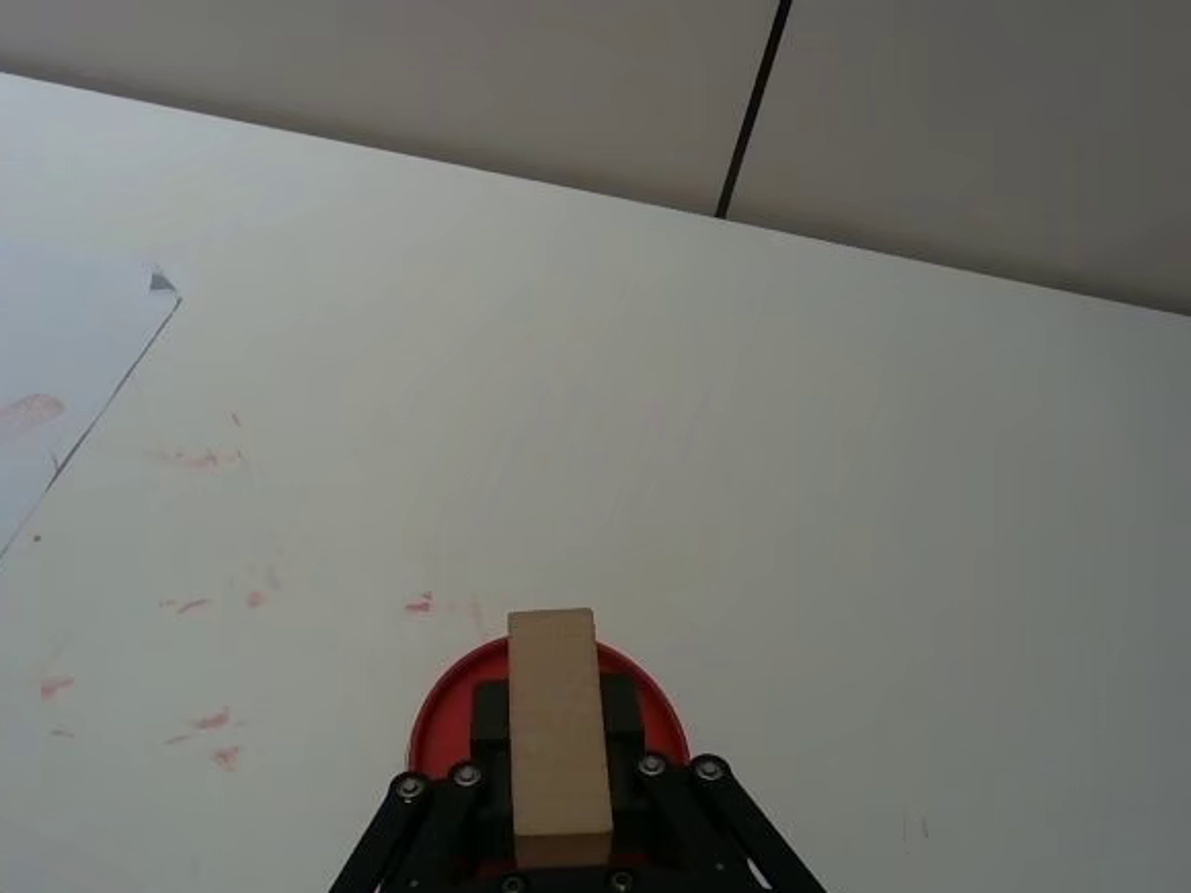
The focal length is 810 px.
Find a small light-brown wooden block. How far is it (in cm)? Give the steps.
Location: (559, 744)
Opposite edges: (509, 740), (602, 736)
Size in the image = √((602 − 509)² + (740 − 736)²) = 93 px
Actual size ≈ 1.7 cm
Depth = focal length × actual size / size in the image = 810 × 1.7 / 93 = 14.8 cm
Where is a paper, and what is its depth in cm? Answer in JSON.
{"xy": [7, 339], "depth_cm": 27.2}
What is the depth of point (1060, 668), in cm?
22.9
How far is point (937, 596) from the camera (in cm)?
24.2
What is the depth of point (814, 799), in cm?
19.9
